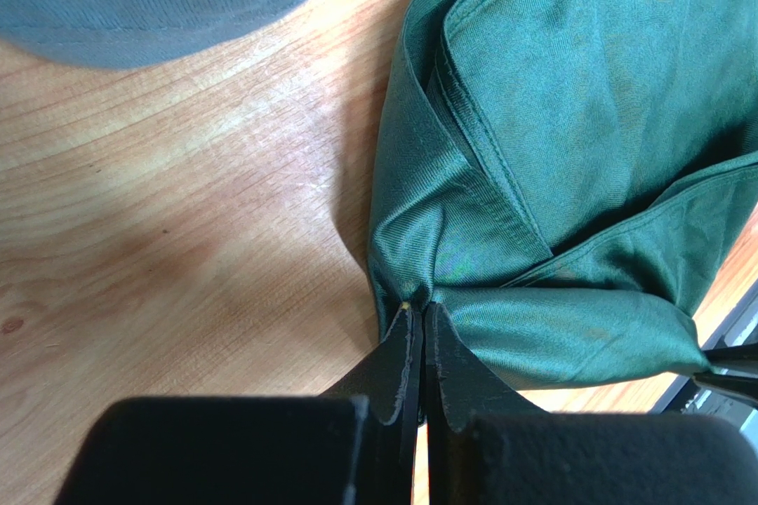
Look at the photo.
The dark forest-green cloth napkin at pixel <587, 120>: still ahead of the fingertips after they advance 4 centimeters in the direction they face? yes
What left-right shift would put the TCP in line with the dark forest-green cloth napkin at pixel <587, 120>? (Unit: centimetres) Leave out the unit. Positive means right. 6.7
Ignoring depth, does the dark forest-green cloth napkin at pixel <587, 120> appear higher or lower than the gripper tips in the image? higher
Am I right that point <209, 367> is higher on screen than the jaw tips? no
